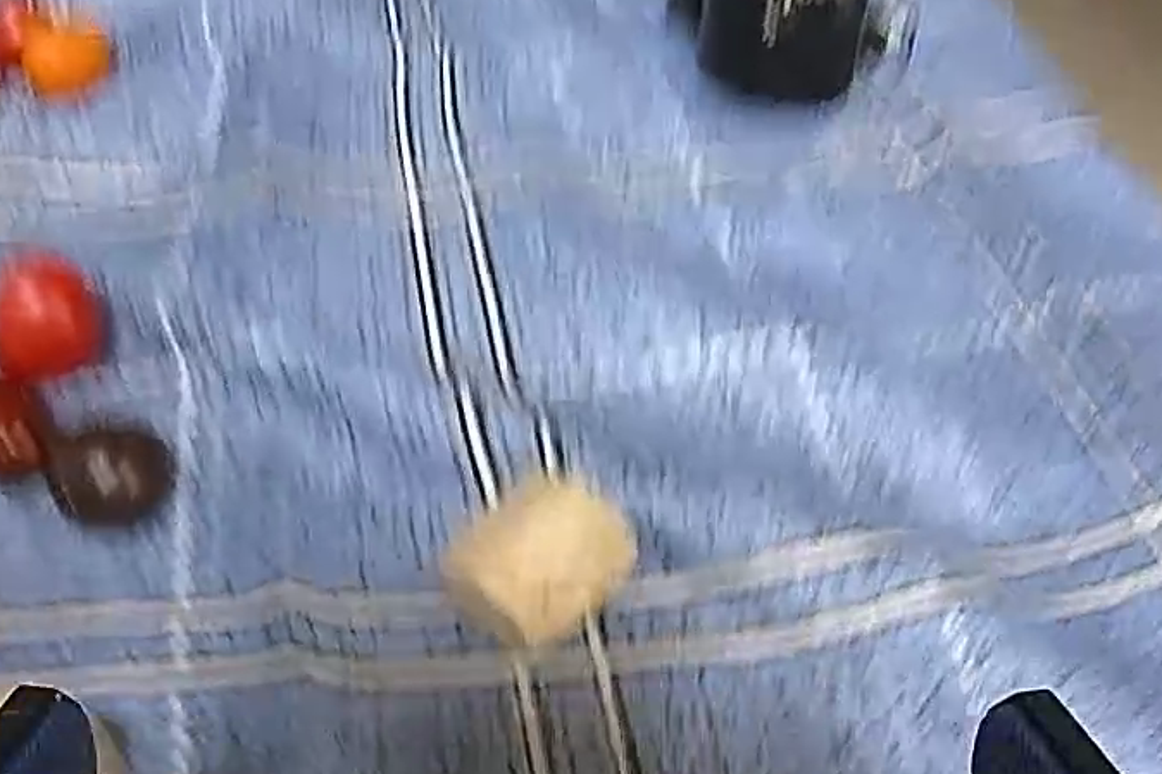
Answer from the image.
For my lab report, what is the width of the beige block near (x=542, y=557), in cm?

Close to 3.7 centimetres.

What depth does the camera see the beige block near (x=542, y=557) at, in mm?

Its depth is about 196 millimetres.

